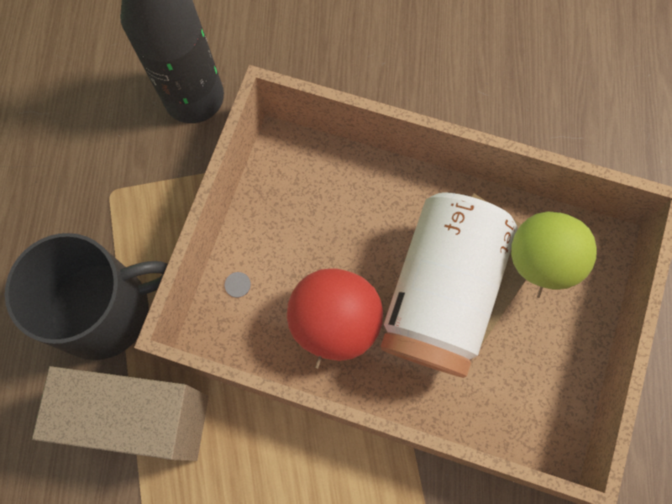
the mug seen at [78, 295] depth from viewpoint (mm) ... 678
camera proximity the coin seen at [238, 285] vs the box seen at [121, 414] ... box
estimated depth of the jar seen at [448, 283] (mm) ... 578
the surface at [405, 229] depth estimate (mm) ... 688
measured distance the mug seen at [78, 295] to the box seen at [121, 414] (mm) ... 161
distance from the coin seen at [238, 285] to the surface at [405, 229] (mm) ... 159
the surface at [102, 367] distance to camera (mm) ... 665
